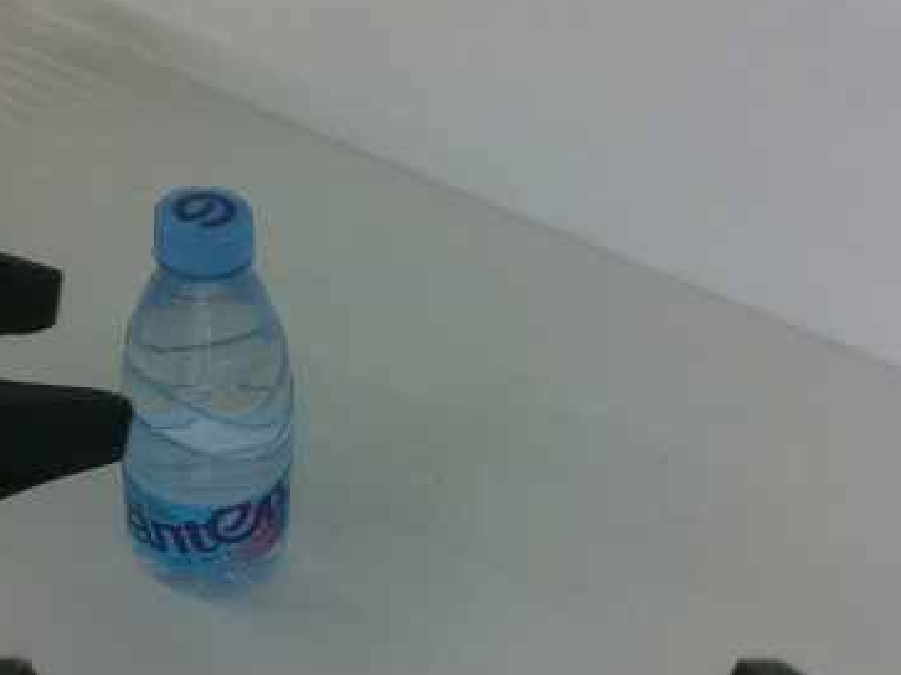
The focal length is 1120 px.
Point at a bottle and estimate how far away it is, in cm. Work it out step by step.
Location: (209, 398)
Edge pixels: (120, 390), (294, 390)
Size in pixels = 294 - 120 = 174 px
True size ~ 6.1 cm
Distance from the camera = focal length * true size / size in pixels = 1120 * 6.1 / 174 = 39.3 cm
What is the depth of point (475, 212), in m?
0.67
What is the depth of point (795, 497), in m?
0.51
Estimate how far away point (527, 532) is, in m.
0.49
